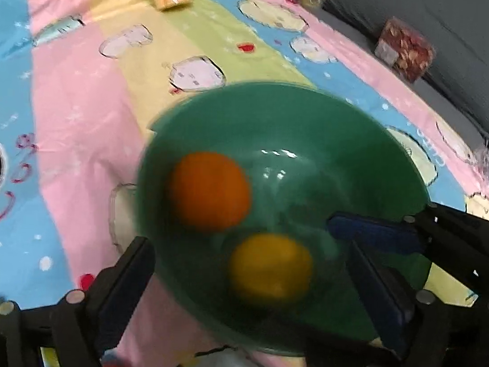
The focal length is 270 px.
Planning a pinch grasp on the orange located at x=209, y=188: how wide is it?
Maybe 53 millimetres.
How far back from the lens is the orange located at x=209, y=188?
Looks like 165 millimetres.
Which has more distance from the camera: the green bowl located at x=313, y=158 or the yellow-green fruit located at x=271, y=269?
That would be the green bowl.
